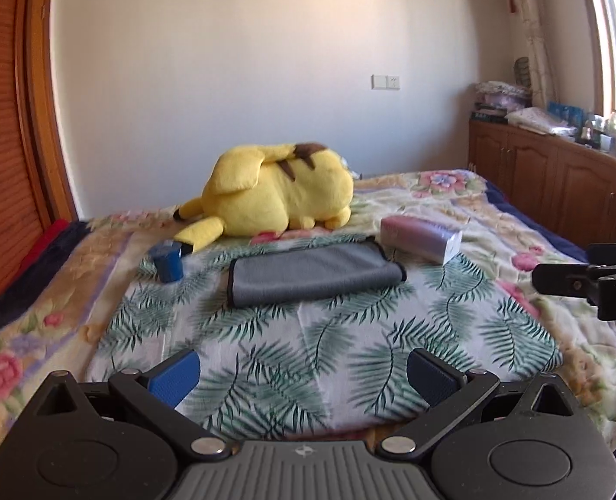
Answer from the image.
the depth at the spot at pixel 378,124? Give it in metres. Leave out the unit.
1.738

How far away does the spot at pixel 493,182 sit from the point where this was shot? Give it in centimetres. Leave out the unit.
165.7

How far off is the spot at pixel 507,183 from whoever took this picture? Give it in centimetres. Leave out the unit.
153.4

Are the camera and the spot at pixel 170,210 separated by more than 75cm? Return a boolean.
true

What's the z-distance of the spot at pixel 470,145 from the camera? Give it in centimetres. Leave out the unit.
183.1

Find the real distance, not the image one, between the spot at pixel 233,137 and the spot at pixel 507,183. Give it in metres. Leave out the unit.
1.541

